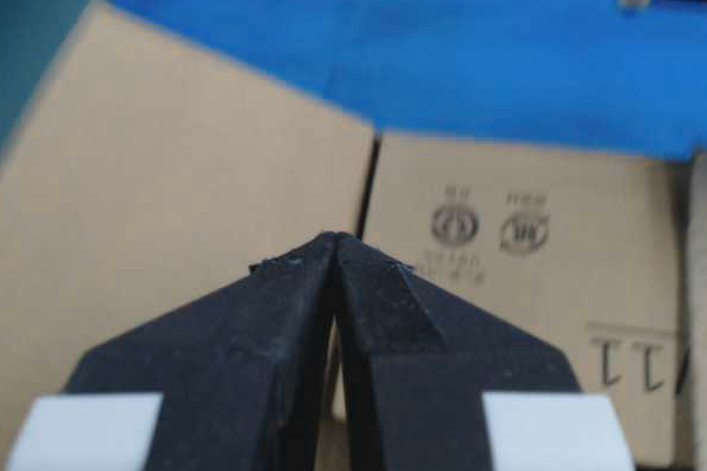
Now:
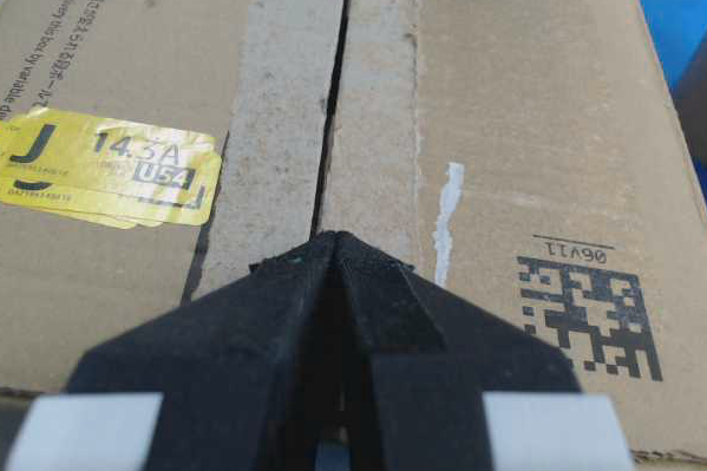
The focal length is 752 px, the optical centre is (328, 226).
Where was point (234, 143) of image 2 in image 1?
out of view
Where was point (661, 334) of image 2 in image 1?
out of view
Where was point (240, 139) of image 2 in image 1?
out of view
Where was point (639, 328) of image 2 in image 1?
out of view
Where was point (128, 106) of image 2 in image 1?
out of view
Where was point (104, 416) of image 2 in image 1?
on the gripper
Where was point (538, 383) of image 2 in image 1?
on the gripper
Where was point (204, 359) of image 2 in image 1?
on the gripper
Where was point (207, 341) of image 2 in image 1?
on the gripper
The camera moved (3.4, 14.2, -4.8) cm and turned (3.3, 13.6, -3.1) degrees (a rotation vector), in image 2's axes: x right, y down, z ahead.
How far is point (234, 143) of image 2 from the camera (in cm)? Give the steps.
In image 1: out of view, so can't triangulate
Estimated depth ≈ 18.7 cm
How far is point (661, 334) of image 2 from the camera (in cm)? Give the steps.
In image 1: out of view, so can't triangulate
Estimated depth ≈ 17.5 cm
